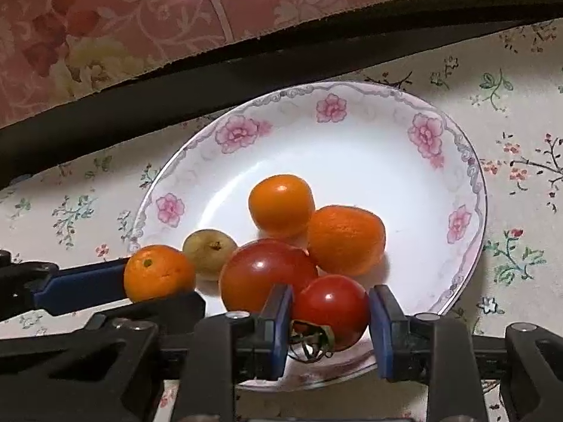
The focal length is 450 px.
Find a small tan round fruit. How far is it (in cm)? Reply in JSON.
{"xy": [209, 250], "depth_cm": 21.0}
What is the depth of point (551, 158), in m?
0.232
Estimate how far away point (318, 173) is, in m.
0.255
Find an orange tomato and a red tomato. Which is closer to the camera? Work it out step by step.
Orange tomato: at (282, 201), depth ~ 21.5 cm
Red tomato: at (262, 263), depth ~ 18.0 cm
Comparison: 18.0 < 21.5
Closer to the camera: red tomato
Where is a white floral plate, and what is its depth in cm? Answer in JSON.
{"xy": [372, 147], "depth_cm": 25.3}
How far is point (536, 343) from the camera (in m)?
0.082
